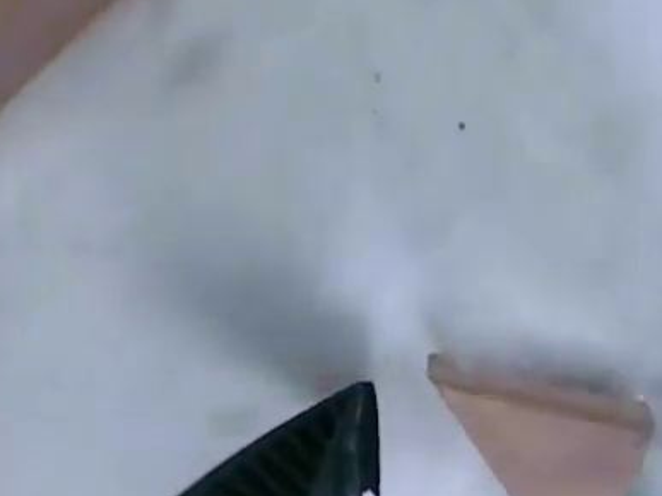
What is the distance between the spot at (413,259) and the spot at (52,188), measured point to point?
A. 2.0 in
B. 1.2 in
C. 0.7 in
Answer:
A. 2.0 in
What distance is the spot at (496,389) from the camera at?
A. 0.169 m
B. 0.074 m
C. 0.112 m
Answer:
C. 0.112 m
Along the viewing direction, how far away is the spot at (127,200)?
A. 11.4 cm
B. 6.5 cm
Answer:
A. 11.4 cm
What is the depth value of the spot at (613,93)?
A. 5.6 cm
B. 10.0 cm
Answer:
B. 10.0 cm
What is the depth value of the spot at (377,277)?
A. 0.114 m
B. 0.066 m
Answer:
A. 0.114 m
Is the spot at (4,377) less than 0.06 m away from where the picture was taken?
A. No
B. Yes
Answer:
A. No
